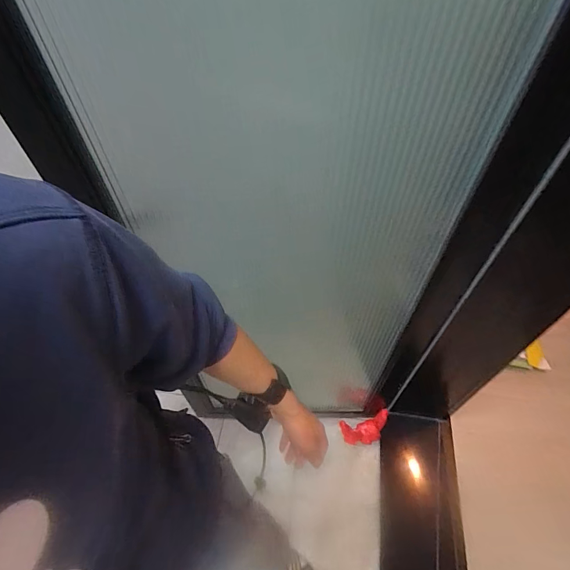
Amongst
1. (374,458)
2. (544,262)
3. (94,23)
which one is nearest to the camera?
(94,23)

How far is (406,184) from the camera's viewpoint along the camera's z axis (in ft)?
1.881

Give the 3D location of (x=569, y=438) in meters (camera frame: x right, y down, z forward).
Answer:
(1.084, 0.587, 1.390)

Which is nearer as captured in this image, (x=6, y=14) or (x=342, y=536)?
(x=6, y=14)

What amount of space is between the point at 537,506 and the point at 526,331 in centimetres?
83.9

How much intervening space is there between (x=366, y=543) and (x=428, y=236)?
1.080 meters

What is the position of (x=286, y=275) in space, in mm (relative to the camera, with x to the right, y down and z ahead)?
(4, -22, 838)

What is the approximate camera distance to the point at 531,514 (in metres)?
1.266

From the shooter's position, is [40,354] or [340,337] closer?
[40,354]

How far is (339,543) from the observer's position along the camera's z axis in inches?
47.50

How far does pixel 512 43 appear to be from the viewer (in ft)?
1.332

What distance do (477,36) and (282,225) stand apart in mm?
397

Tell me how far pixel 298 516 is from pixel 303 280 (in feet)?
3.053

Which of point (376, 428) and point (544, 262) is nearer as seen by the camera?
point (544, 262)

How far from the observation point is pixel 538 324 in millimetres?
853

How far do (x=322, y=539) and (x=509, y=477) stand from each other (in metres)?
0.724

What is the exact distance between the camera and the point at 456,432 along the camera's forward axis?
4.573 feet

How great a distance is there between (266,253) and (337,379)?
628 millimetres

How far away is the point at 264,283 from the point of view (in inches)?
35.01

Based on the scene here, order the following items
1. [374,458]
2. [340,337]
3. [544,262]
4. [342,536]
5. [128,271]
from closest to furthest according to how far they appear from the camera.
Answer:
[128,271], [544,262], [340,337], [342,536], [374,458]

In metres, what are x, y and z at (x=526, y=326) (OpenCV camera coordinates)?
(0.572, 0.098, 0.864)

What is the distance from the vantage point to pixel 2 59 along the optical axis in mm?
391

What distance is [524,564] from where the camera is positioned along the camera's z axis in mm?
1169
